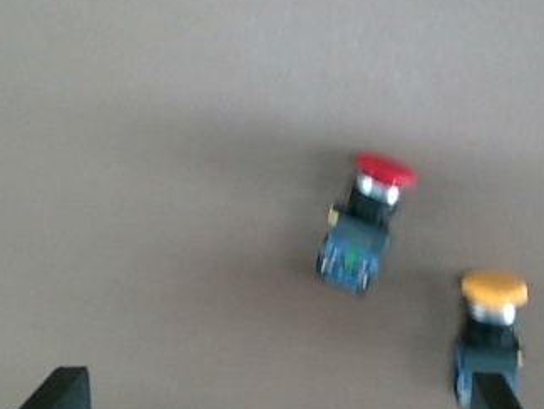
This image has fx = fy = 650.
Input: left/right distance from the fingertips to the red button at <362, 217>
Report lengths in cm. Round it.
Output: I'd say 3cm right.
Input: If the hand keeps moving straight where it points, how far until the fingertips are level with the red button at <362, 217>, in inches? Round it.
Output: About 9in along the axis.
